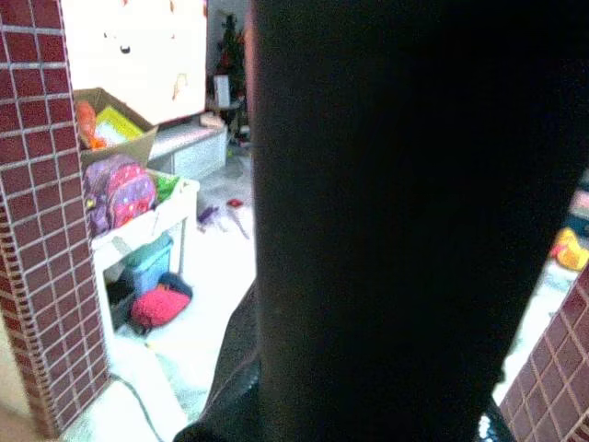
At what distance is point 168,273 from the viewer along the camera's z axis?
1.309 meters

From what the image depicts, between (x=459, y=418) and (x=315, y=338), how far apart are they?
29 mm

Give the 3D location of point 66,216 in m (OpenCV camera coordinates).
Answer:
(-0.433, 0.002, 0.712)

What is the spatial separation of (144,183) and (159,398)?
1.837 ft

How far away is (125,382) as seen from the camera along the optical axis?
98.9 cm

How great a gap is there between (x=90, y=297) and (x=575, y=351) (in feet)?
2.915

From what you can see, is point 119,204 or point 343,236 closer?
point 343,236

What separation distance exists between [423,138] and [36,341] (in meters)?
0.881

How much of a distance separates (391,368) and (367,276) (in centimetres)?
1.6

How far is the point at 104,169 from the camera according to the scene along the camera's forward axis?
3.022 ft

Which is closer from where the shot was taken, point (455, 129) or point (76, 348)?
point (455, 129)

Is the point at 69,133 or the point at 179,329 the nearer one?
the point at 69,133

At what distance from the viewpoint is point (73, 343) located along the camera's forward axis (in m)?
0.815

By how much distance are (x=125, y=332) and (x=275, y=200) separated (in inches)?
48.79

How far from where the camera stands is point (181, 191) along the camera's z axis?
1.172 m

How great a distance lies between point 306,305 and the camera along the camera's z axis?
0.202 feet

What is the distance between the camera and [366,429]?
0.063 m

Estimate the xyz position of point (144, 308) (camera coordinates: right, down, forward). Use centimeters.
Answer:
(-45.3, 28.0, 113.9)

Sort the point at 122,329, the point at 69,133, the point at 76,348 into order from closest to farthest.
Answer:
the point at 69,133 < the point at 76,348 < the point at 122,329

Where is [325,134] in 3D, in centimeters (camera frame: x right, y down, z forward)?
(0.4, -1.1, 5.2)

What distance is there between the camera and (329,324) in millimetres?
60

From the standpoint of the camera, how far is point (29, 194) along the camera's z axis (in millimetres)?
630

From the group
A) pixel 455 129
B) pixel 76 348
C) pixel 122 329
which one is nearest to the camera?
pixel 455 129
